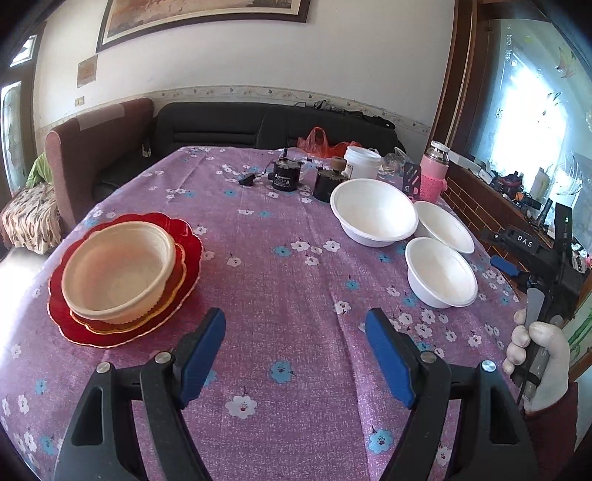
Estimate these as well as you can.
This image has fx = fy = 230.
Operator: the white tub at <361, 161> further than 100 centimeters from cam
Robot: No.
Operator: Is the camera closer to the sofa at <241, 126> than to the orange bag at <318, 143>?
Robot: No.
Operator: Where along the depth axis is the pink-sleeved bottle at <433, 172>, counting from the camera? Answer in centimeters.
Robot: Depth: 42.3 centimeters.
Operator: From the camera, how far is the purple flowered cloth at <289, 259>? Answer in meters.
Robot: Around 0.309 meters.
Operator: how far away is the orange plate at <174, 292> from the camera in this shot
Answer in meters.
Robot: I'd say 0.198 meters.
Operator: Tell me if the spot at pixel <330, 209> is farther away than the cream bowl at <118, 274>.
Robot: Yes.
